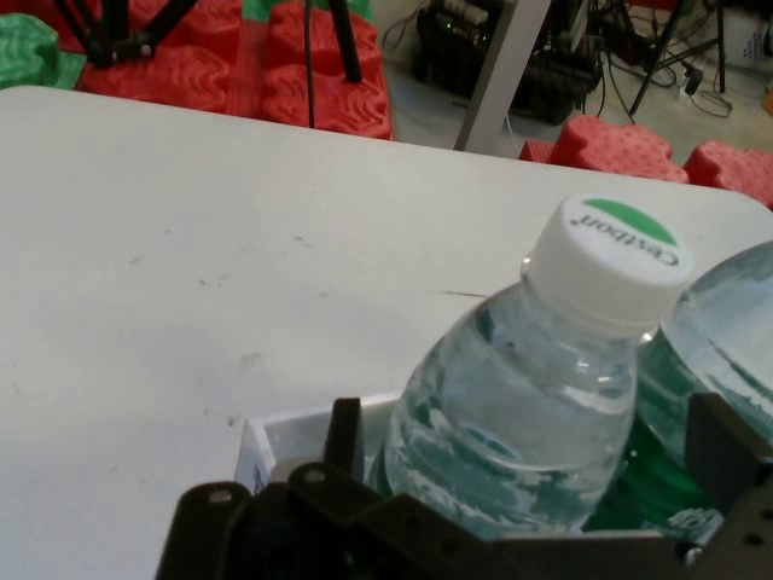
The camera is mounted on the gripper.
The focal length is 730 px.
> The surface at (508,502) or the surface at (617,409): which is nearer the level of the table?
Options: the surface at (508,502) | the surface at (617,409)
the surface at (508,502)
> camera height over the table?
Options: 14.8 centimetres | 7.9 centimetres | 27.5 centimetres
27.5 centimetres
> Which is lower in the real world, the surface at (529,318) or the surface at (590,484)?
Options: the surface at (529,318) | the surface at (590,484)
the surface at (590,484)
